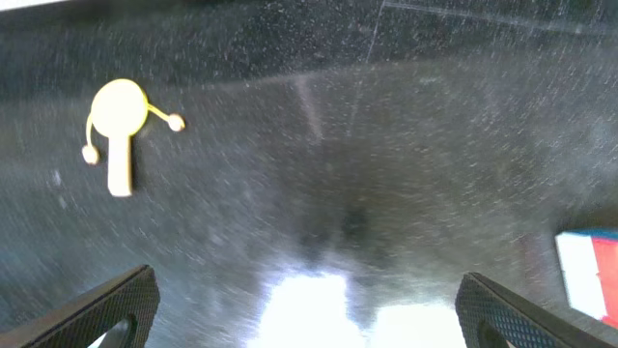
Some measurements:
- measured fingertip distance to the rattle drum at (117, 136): 24.8 cm
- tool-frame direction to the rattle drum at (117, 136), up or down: down
